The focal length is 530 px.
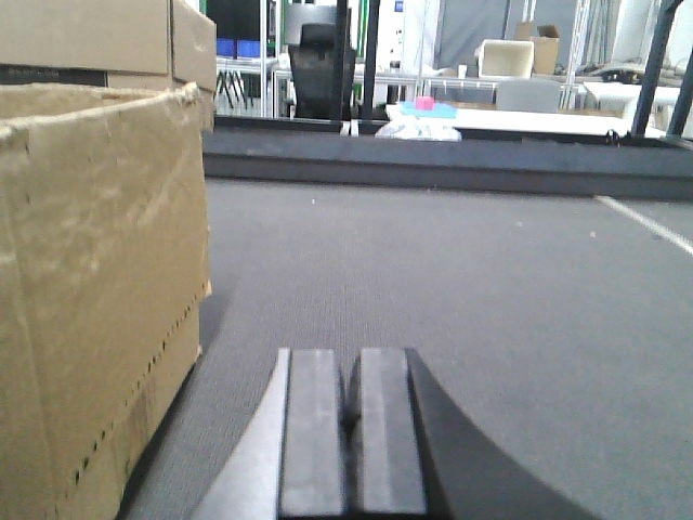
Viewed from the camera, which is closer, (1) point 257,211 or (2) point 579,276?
(2) point 579,276

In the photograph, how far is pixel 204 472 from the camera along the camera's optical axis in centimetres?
29.5

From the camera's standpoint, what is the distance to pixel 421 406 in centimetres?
9.1

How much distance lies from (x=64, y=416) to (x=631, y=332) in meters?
0.469

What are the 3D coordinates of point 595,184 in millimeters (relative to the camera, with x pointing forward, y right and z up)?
(932, 432, 101)

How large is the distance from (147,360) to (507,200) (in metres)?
0.677

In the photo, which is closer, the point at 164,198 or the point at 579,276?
the point at 164,198

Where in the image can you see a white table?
(519,120)

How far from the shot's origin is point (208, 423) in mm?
321

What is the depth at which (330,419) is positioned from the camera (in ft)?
0.294

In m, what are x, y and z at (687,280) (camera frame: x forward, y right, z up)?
(0.619, 0.393, -0.043)

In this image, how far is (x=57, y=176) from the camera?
199 mm

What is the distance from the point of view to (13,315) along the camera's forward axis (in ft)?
0.578

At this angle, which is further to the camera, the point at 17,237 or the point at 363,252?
the point at 363,252

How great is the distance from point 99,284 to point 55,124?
0.249 ft

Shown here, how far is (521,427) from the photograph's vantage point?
1.184ft

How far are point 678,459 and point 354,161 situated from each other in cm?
69.4

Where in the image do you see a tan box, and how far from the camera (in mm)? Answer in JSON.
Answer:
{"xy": [87, 303], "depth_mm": 229}

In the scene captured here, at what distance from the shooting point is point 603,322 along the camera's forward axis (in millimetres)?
514
